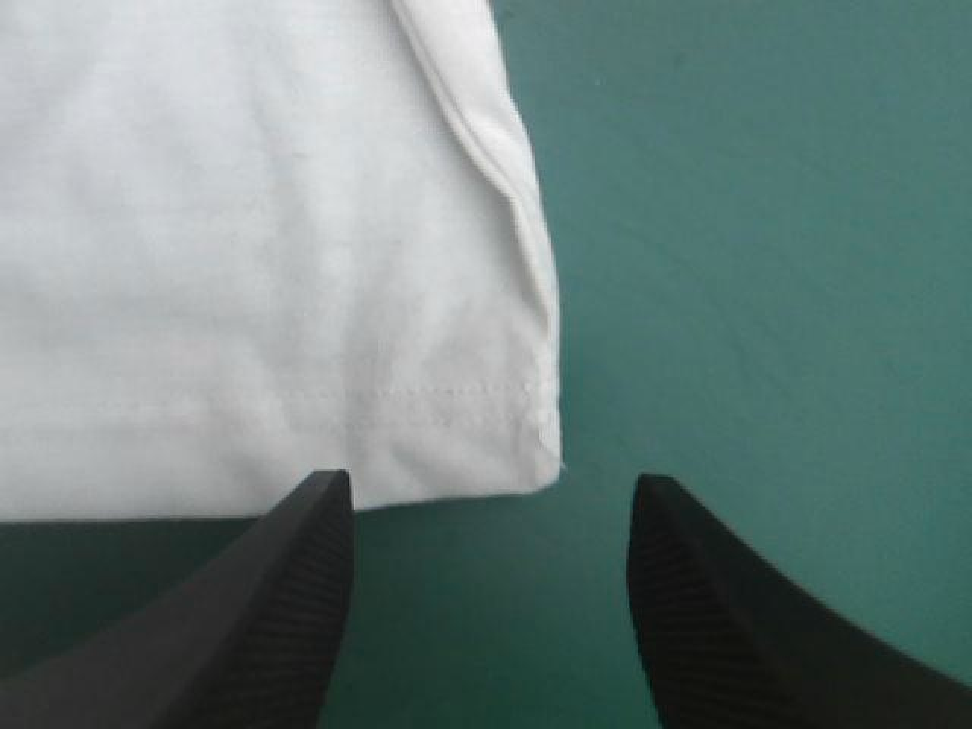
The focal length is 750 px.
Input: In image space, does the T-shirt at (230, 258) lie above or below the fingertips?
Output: above
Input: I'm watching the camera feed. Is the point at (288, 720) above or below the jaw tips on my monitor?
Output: below
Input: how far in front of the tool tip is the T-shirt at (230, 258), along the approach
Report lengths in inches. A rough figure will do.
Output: roughly 1 in
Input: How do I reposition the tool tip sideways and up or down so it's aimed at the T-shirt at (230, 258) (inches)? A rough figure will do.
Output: left 2 in / up 1 in
